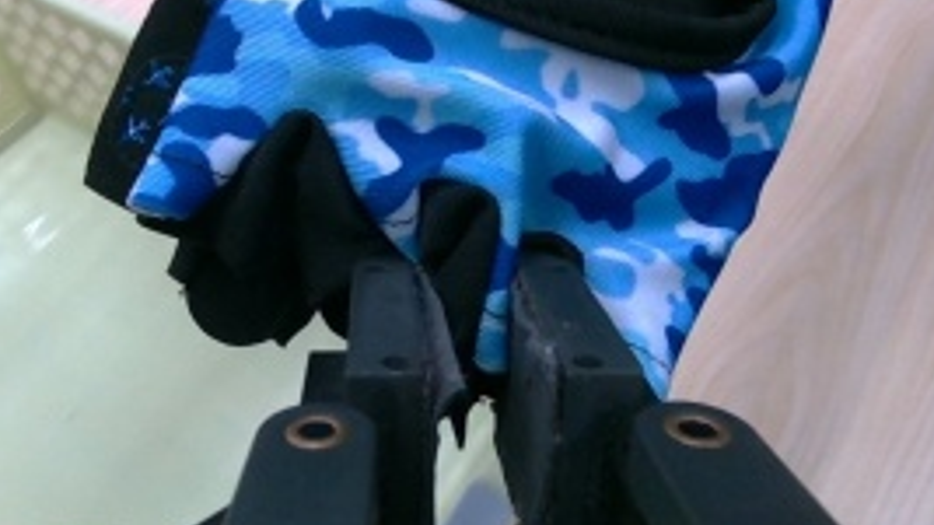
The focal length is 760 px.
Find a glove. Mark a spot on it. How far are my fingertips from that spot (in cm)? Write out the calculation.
Where the fingertips would meet: pixel (463, 306), depth ≈ 11.4 cm
Glove: pixel (473, 54), depth ≈ 9.5 cm
Ahead = object depth - fingertip depth = 9.5 - 11.4 = -1.9 cm
Right of the fingertips ≈ 0.0 cm
Down from the fingertips ≈ -3.3 cm
Straight-line distance = √(ahead² + right² + down²) = √((-1.9)² + 0.0² + (-3.3)²) = 3.8 cm
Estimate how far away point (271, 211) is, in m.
0.10
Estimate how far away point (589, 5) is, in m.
0.10
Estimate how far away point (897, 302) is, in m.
0.27
